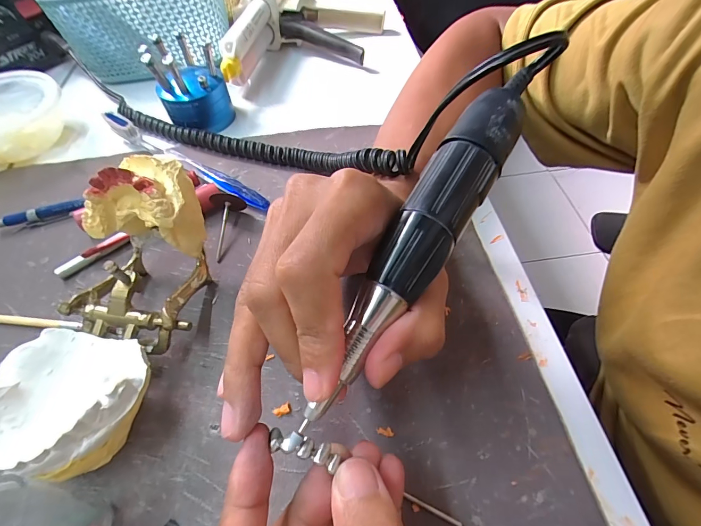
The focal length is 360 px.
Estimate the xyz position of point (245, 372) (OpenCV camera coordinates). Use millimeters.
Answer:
(-38, 39, 130)

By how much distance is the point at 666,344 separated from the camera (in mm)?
216

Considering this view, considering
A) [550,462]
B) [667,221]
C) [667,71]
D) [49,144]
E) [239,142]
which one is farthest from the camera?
[49,144]

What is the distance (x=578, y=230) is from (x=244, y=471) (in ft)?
4.100

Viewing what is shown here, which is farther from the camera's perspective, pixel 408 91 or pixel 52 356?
pixel 408 91

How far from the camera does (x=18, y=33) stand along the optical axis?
0.387m

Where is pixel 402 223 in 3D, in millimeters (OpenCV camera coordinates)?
(20, -15, 140)

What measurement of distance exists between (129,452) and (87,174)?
0.242 meters

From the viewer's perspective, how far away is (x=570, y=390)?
18.8cm

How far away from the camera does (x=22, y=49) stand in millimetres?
395

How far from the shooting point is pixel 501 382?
0.190 m

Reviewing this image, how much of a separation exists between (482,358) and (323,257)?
0.422ft

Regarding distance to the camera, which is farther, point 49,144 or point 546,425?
point 49,144

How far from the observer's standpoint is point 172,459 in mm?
176

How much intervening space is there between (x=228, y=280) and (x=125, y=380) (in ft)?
0.294

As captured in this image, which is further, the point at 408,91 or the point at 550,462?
the point at 408,91

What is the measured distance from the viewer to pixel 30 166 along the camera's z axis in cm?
31.4

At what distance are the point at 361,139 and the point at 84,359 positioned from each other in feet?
0.820

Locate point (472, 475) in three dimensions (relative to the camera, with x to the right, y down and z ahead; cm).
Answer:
(5.6, 9.8, 16.6)

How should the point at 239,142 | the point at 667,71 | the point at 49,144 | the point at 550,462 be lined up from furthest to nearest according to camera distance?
the point at 49,144, the point at 239,142, the point at 667,71, the point at 550,462

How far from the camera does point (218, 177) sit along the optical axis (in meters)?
0.281

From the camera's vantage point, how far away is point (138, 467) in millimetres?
175

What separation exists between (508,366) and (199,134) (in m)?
0.294
